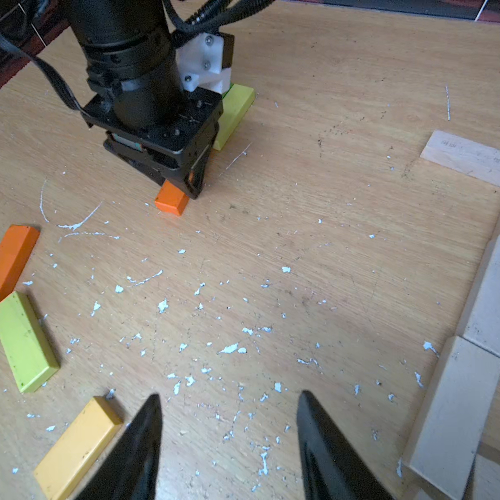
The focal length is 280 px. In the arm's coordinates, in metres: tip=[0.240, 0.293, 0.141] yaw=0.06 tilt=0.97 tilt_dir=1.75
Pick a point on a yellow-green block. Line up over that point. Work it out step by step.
Yellow-green block: pixel (30, 355)
Going straight down, the gripper lands at: (253, 410)
Error right in the picture ≈ -0.190 m
Error up in the picture ≈ 0.036 m
Picture right, in the arm's axes = (cos(yaw), sin(yaw)) = (cos(0.06), sin(0.06)) = (0.998, 0.060)
Picture up, in the arm's axes = (-sin(yaw), cos(yaw)) = (-0.060, 0.998)
Move = error right · picture right + error up · picture up = -0.190 · (0.998, 0.060) + 0.036 · (-0.060, 0.998) = (-0.192, 0.025) m
New position = tip + move = (0.240, 0.293) + (-0.192, 0.025) = (0.048, 0.318) m
Distance to move = √((-0.192)² + 0.025²) = 0.194 m
Lined up already (within 0.02 m)? 0.194 ≥ 0.02, so no
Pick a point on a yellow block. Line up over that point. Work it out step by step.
Yellow block: pixel (74, 452)
Going straight down, the gripper lands at: (253, 410)
Error right in the picture ≈ -0.131 m
Error up in the picture ≈ -0.027 m
Picture right, in the arm's axes = (cos(yaw), sin(yaw)) = (cos(0.06), sin(0.06)) = (0.998, 0.060)
Picture up, in the arm's axes = (-sin(yaw), cos(yaw)) = (-0.060, 0.998)
Move = error right · picture right + error up · picture up = -0.131 · (0.998, 0.060) + (-0.027) · (-0.060, 0.998) = (-0.129, -0.035) m
New position = tip + move = (0.240, 0.293) + (-0.129, -0.035) = (0.111, 0.258) m
Distance to move = √((-0.129)² + (-0.035)²) = 0.134 m
Lined up already (within 0.02 m)? 0.134 ≥ 0.02, so no
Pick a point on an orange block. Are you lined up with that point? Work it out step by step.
Orange block: pixel (2, 273)
Going straight down, the gripper lands at: (253, 410)
Error right in the picture ≈ -0.250 m
Error up in the picture ≈ 0.111 m
Picture right, in the arm's axes = (cos(yaw), sin(yaw)) = (cos(0.06), sin(0.06)) = (0.998, 0.060)
Picture up, in the arm's axes = (-sin(yaw), cos(yaw)) = (-0.060, 0.998)
Move = error right · picture right + error up · picture up = -0.250 · (0.998, 0.060) + 0.111 · (-0.060, 0.998) = (-0.256, 0.096) m
New position = tip + move = (0.240, 0.293) + (-0.256, 0.096) = (-0.016, 0.389) m
Distance to move = √((-0.256)² + 0.096²) = 0.273 m
Lined up (within 0.02 m)? 0.273 ≥ 0.02, so no
